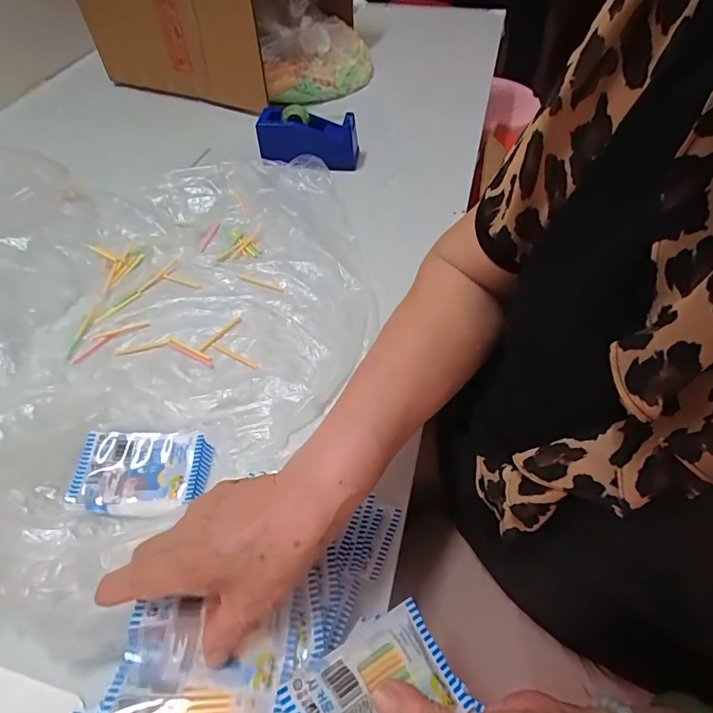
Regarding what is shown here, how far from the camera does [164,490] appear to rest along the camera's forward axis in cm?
39.5

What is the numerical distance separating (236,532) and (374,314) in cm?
31.3

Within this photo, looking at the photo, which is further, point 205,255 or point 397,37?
point 397,37

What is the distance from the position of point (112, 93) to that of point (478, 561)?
1.099 meters

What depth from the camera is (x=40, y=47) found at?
86.6 cm

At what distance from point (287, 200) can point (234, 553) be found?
0.487 meters

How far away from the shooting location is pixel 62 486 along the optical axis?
38.8 centimetres

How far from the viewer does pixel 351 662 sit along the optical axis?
0.249 m

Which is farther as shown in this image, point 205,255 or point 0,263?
point 205,255

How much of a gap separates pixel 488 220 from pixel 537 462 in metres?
0.161

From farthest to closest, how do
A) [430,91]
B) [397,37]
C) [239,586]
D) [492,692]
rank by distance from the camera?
[430,91], [397,37], [492,692], [239,586]

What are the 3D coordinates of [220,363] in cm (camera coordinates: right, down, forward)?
(-14.6, 0.7, 48.3)

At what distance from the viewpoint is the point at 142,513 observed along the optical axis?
1.263 feet

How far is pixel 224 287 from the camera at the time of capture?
1.807 feet

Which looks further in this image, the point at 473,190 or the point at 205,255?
the point at 473,190

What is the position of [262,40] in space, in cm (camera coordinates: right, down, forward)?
(-16.1, -54.2, 77.4)

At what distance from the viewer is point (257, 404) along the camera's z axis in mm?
439

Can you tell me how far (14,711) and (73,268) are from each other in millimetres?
439

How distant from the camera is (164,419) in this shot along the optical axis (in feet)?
1.416

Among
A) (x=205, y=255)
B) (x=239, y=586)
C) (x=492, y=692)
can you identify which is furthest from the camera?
(x=205, y=255)

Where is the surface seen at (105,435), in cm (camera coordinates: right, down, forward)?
(-23.2, 7.3, 41.7)

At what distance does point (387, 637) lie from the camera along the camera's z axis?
26.8 centimetres

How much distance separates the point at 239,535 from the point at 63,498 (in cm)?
21.8
